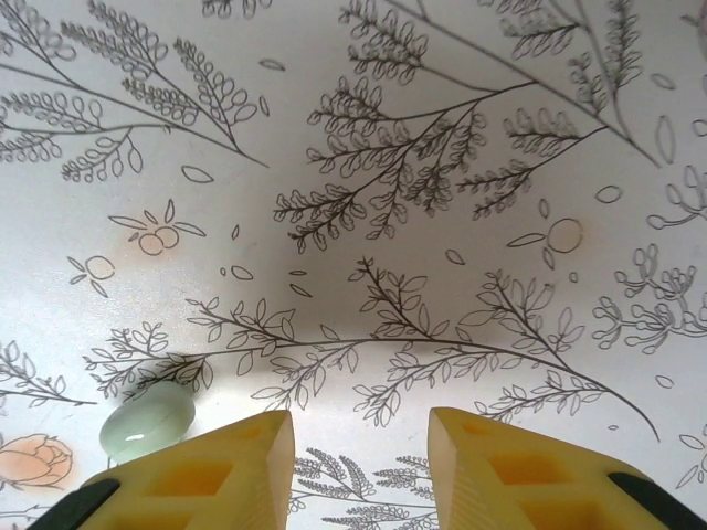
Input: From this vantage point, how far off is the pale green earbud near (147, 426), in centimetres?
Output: about 9.9 centimetres
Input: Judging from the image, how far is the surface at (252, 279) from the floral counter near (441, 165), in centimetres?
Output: about 5.0 centimetres
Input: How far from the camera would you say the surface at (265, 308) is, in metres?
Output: about 0.102 metres
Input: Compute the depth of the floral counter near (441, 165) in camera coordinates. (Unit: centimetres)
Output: about 9.6 centimetres
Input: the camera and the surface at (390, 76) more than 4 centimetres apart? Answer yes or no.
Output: yes
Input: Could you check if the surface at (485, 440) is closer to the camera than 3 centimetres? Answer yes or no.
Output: no
